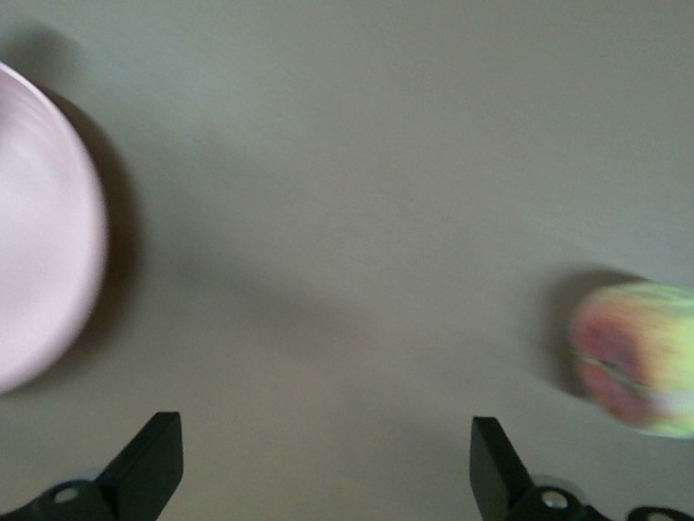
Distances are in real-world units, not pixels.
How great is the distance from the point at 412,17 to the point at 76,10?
19.7cm

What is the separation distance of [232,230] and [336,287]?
0.070m

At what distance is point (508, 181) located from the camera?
0.907 feet

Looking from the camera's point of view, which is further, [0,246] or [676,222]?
[0,246]

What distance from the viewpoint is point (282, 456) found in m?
0.298

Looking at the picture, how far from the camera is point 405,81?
27.7cm

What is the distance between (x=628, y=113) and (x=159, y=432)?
0.279 metres

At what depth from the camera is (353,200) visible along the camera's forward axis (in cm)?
28.4

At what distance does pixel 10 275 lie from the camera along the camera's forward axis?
11.58 inches

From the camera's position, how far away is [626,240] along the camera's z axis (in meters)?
0.273

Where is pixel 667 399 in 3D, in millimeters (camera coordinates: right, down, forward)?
(143, 62, 214)

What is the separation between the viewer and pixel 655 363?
214 millimetres

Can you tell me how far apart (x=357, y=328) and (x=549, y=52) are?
190 mm

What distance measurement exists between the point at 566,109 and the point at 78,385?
332 millimetres

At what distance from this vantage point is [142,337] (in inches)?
11.76

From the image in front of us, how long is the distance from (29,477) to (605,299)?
0.357 metres

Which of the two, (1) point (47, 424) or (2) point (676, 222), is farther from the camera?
(1) point (47, 424)

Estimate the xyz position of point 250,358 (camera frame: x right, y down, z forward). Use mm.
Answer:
(-57, 58, 295)

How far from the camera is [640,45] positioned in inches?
10.46

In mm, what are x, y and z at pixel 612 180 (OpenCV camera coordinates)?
(149, -45, 272)
